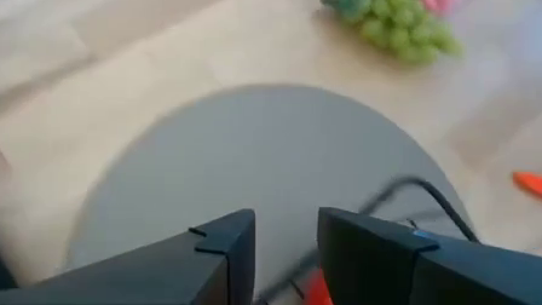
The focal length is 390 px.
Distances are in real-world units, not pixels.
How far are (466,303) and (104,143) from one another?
0.33 meters

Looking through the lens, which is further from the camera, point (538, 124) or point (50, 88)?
point (538, 124)

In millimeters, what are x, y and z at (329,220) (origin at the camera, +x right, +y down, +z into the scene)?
(14, 17, 98)

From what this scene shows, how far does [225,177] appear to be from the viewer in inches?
13.57

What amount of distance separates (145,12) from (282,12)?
13.5 cm

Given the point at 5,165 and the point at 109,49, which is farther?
the point at 109,49

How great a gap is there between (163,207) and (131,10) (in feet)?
0.62

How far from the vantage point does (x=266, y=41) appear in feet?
1.27

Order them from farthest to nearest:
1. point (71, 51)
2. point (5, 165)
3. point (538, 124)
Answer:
point (538, 124) → point (71, 51) → point (5, 165)

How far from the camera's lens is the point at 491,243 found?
1.290 feet

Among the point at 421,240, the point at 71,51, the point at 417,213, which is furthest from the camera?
the point at 417,213

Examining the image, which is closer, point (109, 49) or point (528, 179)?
point (109, 49)

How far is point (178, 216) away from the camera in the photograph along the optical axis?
1.072 ft

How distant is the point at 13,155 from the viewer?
0.31m

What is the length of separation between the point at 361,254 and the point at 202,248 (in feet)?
0.10

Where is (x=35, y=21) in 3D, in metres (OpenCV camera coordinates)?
(-0.210, -0.117, 0.336)

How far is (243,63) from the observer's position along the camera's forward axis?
37.6 cm

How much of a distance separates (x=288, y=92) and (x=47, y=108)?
0.708 feet

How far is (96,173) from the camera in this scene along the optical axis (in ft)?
1.05

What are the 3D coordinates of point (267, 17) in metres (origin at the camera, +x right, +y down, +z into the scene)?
(-0.004, -0.135, 0.395)

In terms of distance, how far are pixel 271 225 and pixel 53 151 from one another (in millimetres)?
195

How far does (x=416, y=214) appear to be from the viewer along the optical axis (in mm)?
381

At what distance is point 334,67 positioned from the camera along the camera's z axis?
15.72 inches
